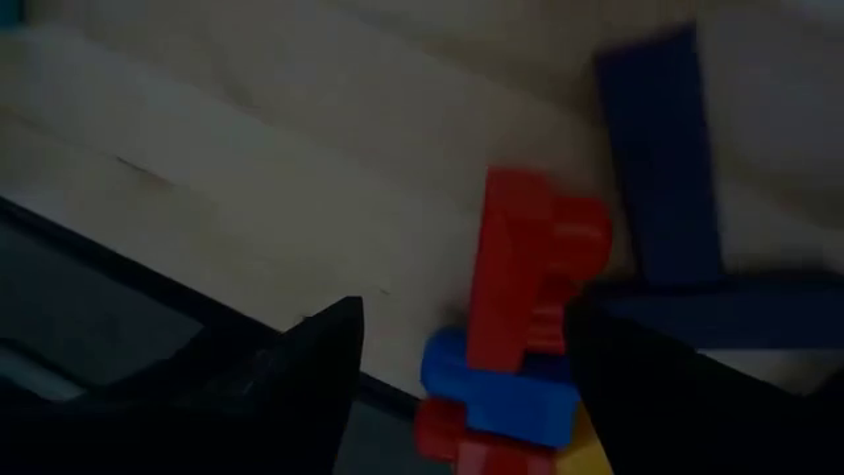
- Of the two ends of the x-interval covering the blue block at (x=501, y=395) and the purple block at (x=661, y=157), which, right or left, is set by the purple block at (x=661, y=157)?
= right
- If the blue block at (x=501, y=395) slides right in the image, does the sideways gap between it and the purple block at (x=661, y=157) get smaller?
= yes
